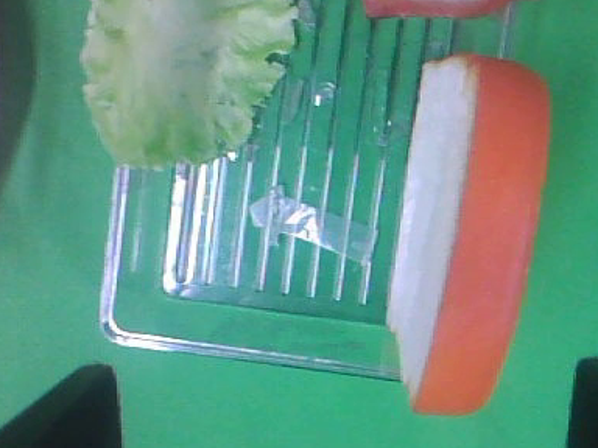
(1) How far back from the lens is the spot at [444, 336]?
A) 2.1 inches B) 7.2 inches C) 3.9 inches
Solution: B)
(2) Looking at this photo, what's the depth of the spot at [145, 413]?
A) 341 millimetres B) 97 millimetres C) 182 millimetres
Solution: A)
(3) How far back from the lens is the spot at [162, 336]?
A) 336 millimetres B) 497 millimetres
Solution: A)
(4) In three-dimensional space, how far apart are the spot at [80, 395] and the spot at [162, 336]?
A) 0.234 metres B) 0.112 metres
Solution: A)
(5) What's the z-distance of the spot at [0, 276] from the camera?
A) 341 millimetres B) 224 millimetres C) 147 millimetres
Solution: A)
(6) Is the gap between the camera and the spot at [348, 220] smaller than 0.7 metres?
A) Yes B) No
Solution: A)
